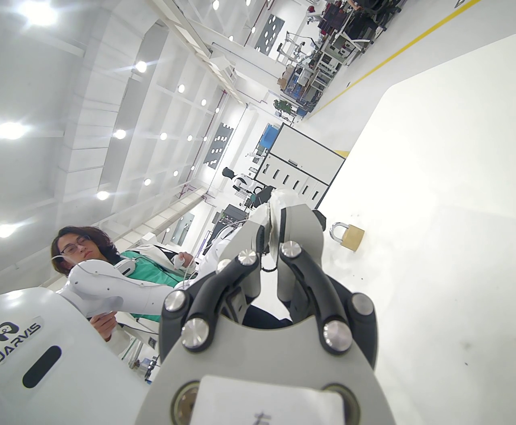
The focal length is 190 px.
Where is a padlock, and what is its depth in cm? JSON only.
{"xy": [350, 236], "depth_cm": 37.0}
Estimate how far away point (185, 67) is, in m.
4.413
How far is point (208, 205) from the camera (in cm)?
606.6
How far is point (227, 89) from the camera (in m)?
5.842
